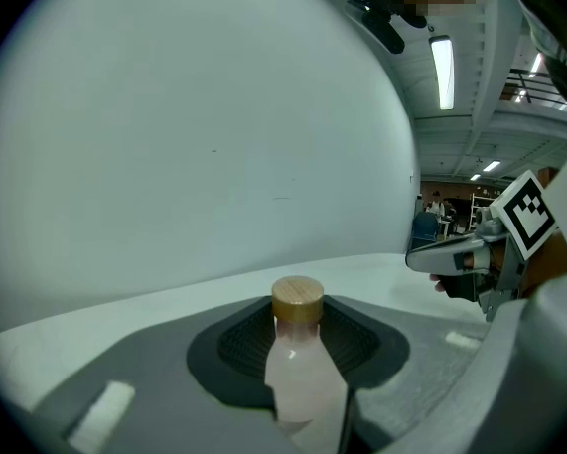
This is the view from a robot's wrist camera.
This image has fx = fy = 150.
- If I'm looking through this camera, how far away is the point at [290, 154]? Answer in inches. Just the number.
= 13.9
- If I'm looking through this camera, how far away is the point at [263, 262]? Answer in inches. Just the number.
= 13.9
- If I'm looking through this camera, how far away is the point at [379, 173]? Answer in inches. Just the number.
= 29.6
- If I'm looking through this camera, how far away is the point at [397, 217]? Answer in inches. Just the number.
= 46.5
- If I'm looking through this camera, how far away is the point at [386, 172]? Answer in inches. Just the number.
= 33.0
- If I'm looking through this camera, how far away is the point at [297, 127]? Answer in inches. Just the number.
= 13.8
